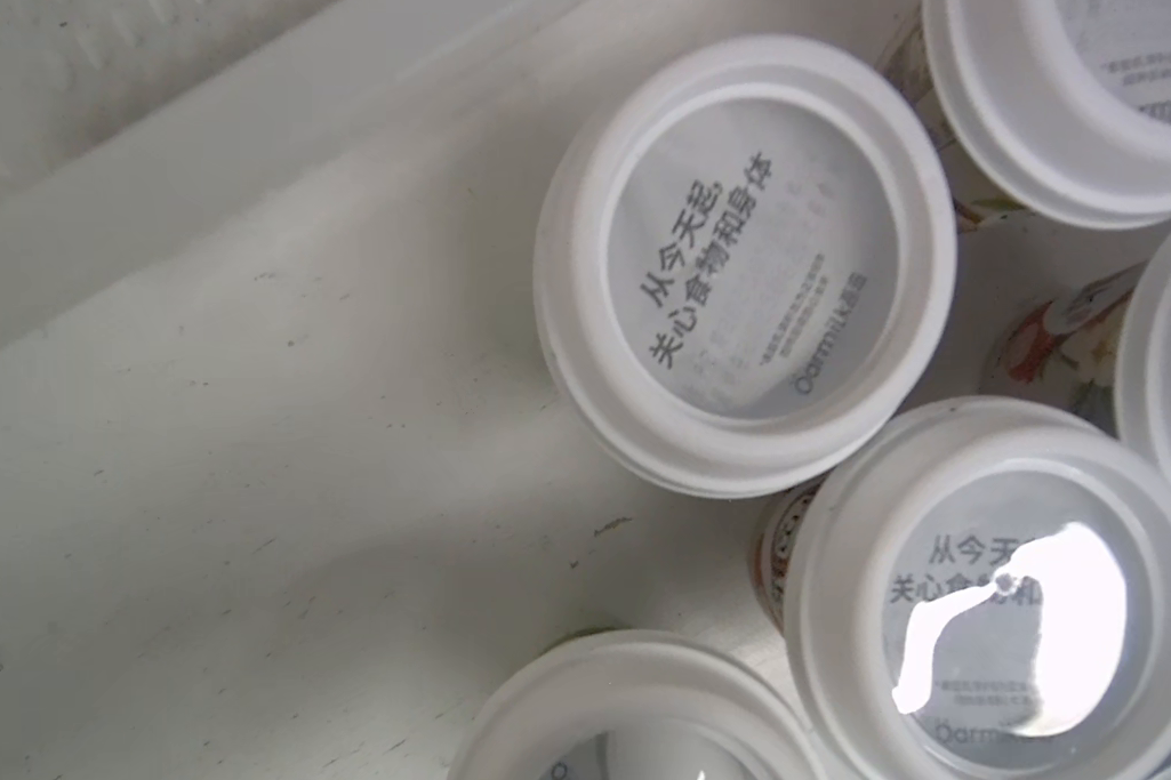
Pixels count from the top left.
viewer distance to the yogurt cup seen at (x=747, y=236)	13.5 cm
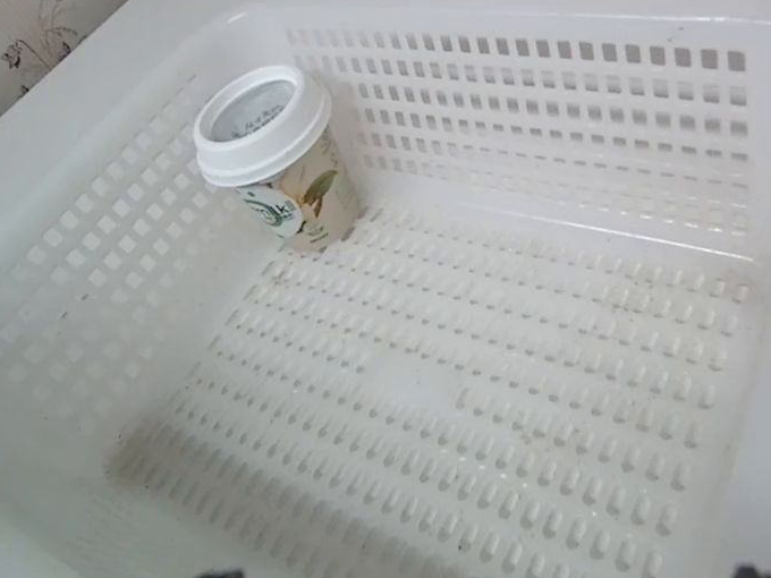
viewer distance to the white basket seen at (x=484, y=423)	32.3 cm
